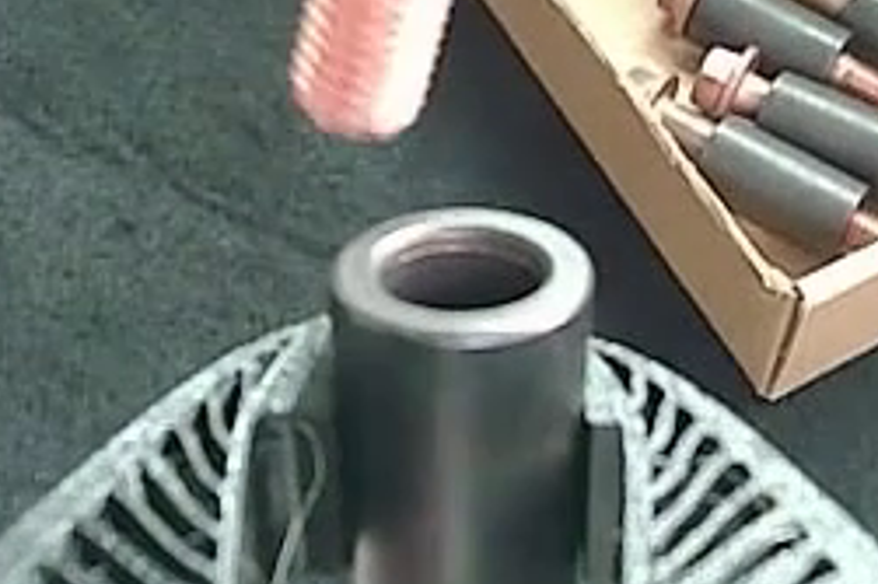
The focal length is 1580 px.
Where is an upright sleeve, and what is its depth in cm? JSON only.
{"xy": [459, 501], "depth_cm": 12.1}
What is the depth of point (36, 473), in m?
0.327
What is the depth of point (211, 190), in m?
0.375
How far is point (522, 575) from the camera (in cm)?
12.6
